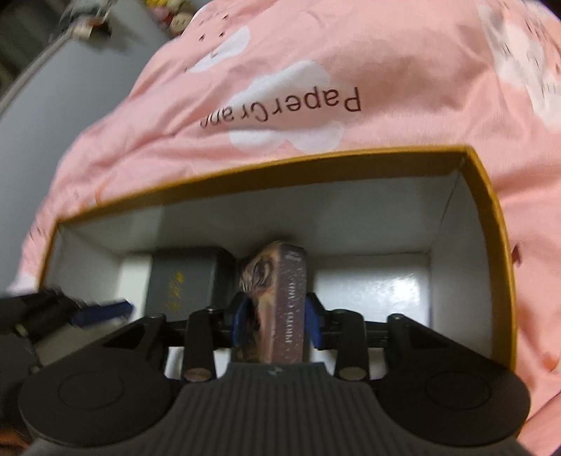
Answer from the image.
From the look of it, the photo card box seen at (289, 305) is 131 mm from the camera.
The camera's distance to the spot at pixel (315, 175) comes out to 106 mm.
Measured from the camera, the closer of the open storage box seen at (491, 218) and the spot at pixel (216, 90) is the open storage box seen at (491, 218).
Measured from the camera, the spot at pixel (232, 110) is 246 mm away.
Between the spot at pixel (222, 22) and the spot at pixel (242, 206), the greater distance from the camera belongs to the spot at pixel (222, 22).
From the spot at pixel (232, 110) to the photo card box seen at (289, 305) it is 208 mm.
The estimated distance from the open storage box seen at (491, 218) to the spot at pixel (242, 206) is 115 mm.
